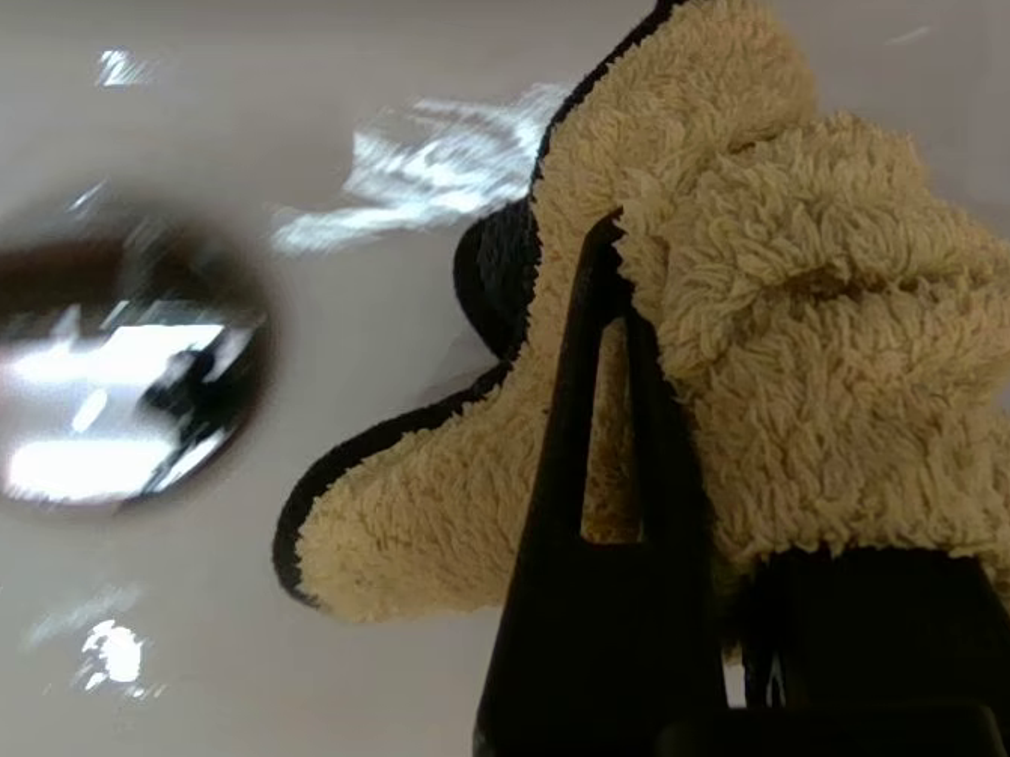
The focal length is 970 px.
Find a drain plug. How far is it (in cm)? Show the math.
Position in the image: (94, 349)
Endpoints: (96, 184), (96, 512)
Size in the image = 512 - 184 = 328 px
Actual size: about 7.1 cm
Distance = focal length * actual size / size in the image = 970 * 7.1 / 328 = 21.0 cm
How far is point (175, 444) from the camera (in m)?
0.210
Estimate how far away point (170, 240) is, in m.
0.210
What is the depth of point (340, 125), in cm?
21.7
